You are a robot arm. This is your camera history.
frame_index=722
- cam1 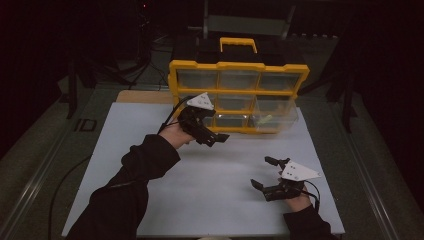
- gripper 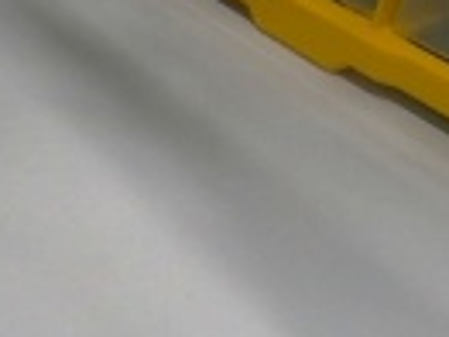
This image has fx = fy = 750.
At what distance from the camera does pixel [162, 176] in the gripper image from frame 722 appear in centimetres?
26.7 cm.

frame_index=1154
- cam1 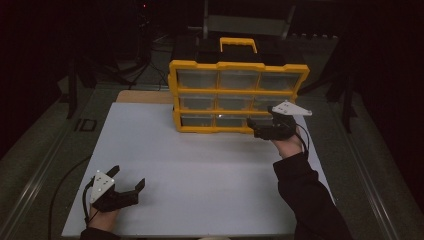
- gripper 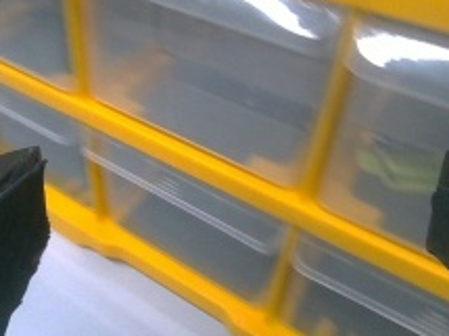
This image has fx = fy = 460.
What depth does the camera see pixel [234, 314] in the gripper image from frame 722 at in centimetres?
The camera is 22.0 cm from pixel [234, 314] in the gripper image from frame 722.

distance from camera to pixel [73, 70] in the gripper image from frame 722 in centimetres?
Estimated at 31.7 cm.

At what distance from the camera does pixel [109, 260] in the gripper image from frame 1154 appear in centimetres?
Around 30.1 cm.

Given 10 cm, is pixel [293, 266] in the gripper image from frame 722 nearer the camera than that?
nope

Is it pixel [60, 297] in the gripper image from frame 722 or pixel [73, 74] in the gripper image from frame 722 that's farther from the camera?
Pixel [73, 74] in the gripper image from frame 722 is the farther one.

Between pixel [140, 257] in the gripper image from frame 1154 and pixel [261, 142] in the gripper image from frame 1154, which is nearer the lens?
That would be pixel [261, 142] in the gripper image from frame 1154.

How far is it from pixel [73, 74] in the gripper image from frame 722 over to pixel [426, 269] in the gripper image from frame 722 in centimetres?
About 16.2 cm.

